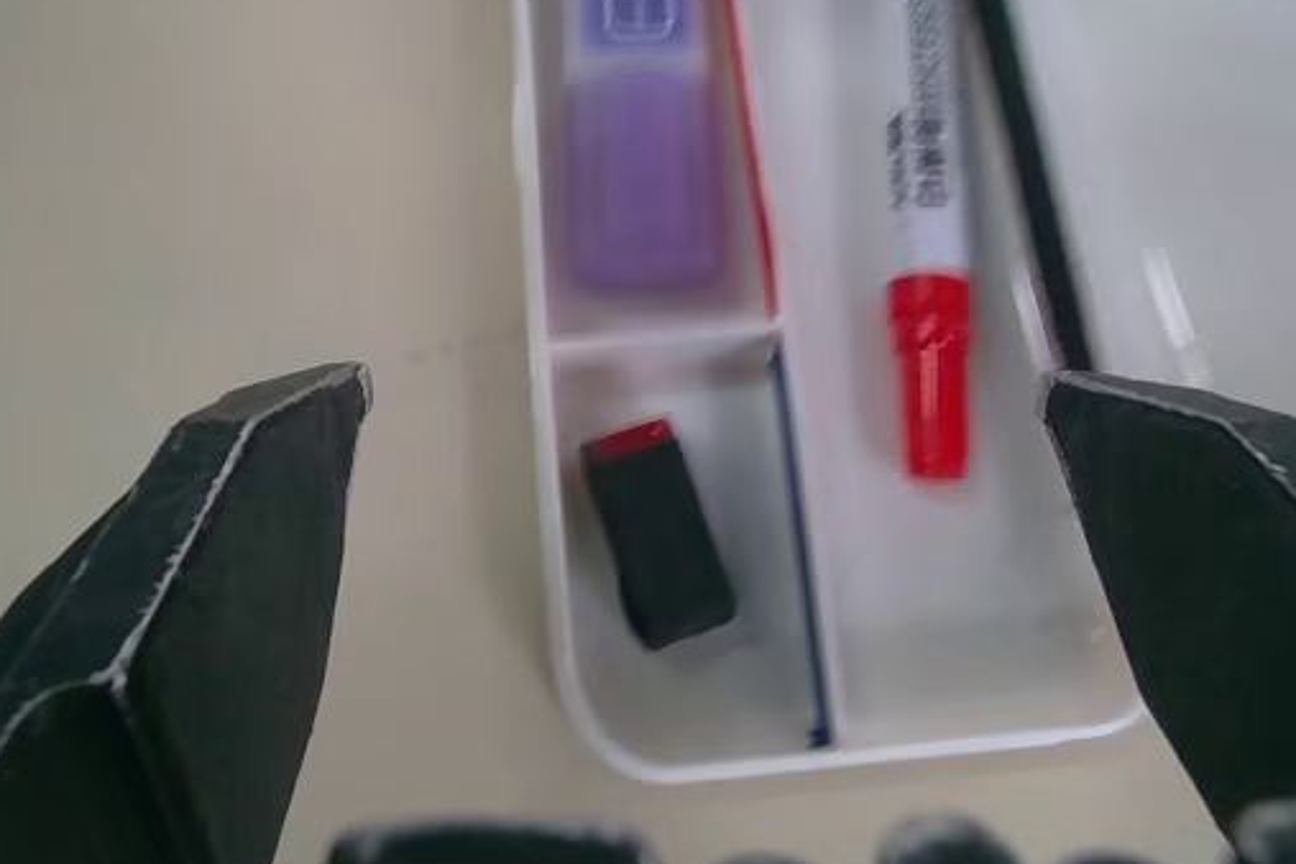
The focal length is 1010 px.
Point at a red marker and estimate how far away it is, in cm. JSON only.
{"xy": [929, 295], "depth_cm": 16.5}
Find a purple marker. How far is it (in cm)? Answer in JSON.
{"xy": [645, 134], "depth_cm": 17.7}
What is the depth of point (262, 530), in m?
0.072
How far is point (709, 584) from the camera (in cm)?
15.1
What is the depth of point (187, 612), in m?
0.061
